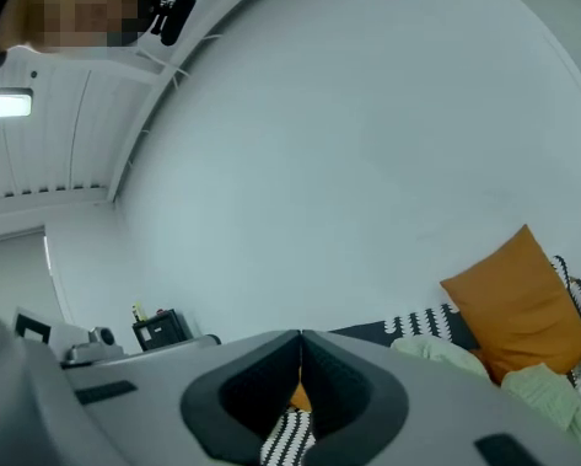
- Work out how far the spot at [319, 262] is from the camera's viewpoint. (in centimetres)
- Looks like 81.6 centimetres.
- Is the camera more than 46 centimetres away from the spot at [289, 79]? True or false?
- True.
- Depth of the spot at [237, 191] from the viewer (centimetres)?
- Roughly 99.8 centimetres from the viewpoint.
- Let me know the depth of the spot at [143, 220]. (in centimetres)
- It's 170.6 centimetres away.
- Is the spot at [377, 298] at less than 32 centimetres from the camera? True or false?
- False.
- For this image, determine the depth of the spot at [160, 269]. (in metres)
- It's 1.628 metres away.
